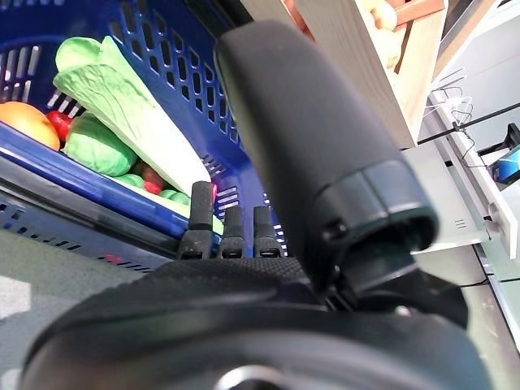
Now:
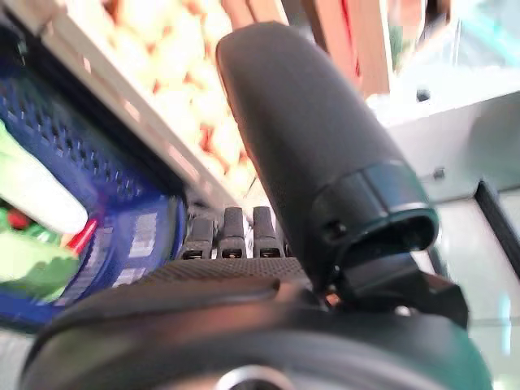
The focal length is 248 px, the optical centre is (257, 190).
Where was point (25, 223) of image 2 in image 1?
[161, 185]
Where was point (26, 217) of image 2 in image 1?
[161, 178]
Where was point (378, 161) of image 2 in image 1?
on the gripper
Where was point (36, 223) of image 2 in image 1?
[169, 185]
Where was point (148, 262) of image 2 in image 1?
hidden
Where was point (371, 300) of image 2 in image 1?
on the gripper
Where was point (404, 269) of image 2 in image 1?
on the gripper
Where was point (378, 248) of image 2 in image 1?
on the gripper
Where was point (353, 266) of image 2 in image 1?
on the gripper
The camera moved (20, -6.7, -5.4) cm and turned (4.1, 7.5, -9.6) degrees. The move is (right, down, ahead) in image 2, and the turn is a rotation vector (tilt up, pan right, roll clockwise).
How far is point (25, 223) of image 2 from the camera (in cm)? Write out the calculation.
In image 1: (161, 185)
Lens distortion: small
Corrected for the turn = (161, 185) rotated by (-4.1, -7.5, 9.6) degrees = (123, 183)
Disparity in x = 123 - 25 = 98 px
Pixels from centre = 123 - 257 = -134 px
Depth = (focal length * move right - pixels from centre * move ahead) / disparity = (248 * 20 - (-134) * (-5.4)) / 98 = (4960 - 723.6) / 98 = 4236.4 / 98 = 43.2 cm
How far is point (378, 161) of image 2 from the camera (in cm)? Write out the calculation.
In image 1: it moves with the camera, so can't triangulate
Estimated depth ~ 5.3 cm
